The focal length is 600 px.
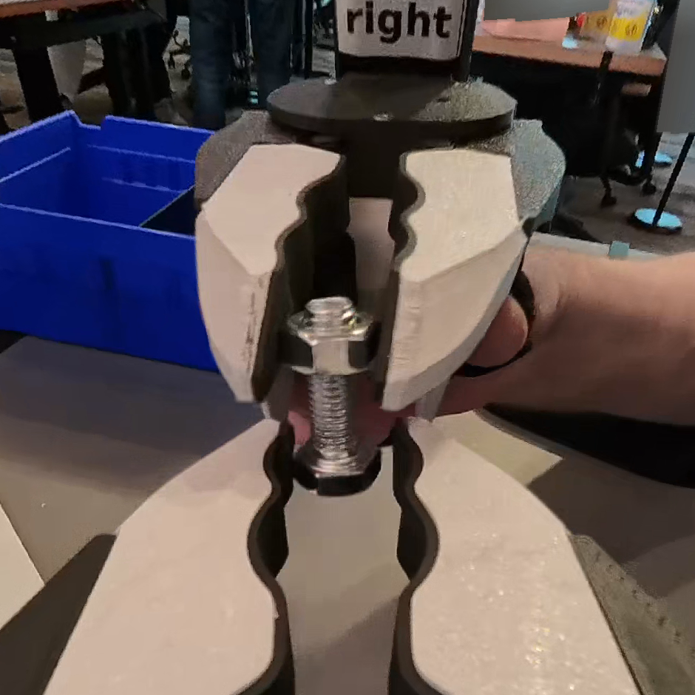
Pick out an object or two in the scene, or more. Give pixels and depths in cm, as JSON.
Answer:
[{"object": "grey table", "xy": [66, 428], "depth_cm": 37.2}, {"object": "hex nut", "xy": [330, 351], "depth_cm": 10.6}, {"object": "silver bolt", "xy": [330, 409], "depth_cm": 11.3}]

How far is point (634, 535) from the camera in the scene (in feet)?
1.071

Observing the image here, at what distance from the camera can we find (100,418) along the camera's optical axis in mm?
383

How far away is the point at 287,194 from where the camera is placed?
5.68 inches

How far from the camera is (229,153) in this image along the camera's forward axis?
16.8cm

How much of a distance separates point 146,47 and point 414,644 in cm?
357.9

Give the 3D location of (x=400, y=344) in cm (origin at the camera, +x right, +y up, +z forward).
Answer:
(0.9, -0.1, 10.4)

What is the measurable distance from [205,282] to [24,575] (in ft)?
0.764

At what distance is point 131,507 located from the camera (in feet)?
1.042

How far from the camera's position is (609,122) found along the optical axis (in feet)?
6.212

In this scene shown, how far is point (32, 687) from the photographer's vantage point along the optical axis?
0.062m

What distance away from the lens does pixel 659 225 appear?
9.643ft

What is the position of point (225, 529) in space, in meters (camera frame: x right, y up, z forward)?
(-0.019, -0.029, 0.089)
